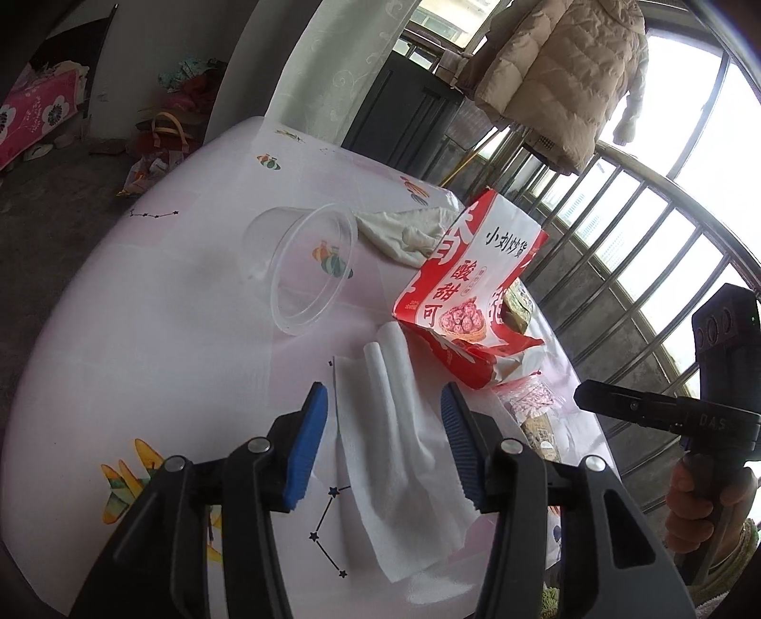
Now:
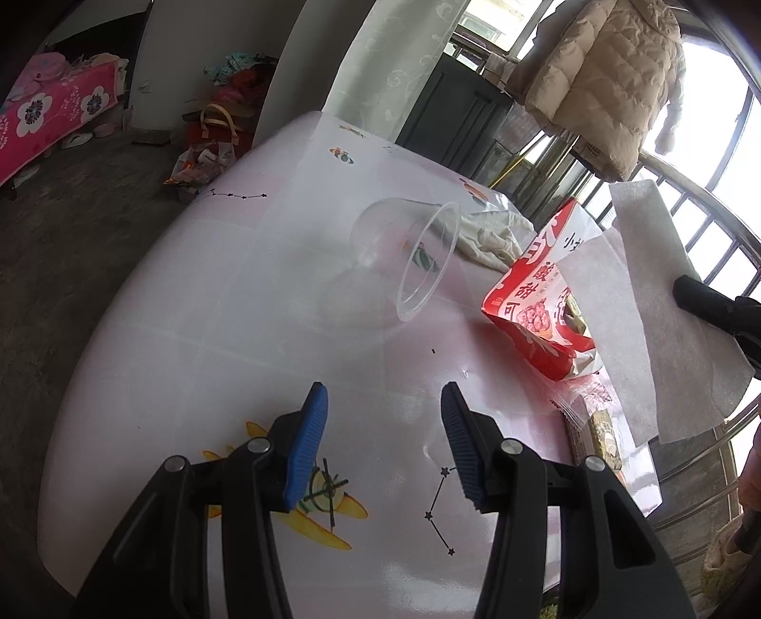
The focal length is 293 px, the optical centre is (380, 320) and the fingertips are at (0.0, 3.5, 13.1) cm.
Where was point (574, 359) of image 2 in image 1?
[495, 365]
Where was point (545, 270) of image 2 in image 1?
[465, 269]
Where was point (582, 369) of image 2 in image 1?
[508, 375]
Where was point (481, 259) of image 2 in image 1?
[404, 260]
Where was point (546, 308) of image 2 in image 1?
[478, 308]
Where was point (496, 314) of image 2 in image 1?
[409, 319]
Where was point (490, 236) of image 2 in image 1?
[416, 235]
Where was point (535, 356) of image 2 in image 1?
[453, 363]
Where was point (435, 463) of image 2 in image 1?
[322, 483]
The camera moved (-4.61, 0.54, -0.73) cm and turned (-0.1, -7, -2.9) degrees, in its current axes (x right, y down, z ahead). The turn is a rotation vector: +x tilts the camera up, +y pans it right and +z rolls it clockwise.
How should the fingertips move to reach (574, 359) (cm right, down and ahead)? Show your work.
Match in image 1: (495, 365)
Lens distortion: too large to triangulate
Depth by eye ≈ 18.3 cm
Right of the camera ≈ 14.5 cm
Down from the camera ≈ 2.9 cm
Offset = (right, down, depth) - fingertips = (14.5, 2.9, 18.3) - (0.0, 3.5, 13.1) = (14.5, -0.6, 5.2) cm
Between the fingers? no
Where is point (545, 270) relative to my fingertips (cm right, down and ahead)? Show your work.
Match in image 1: (465, 269)
Lens distortion: too large to triangulate
Depth by eye ≈ 22.4 cm
Right of the camera ≈ 14.4 cm
Down from the camera ≈ -4.4 cm
Offset = (right, down, depth) - fingertips = (14.4, -4.4, 22.4) - (0.0, 3.5, 13.1) = (14.4, -7.9, 9.3) cm
Between the fingers? no
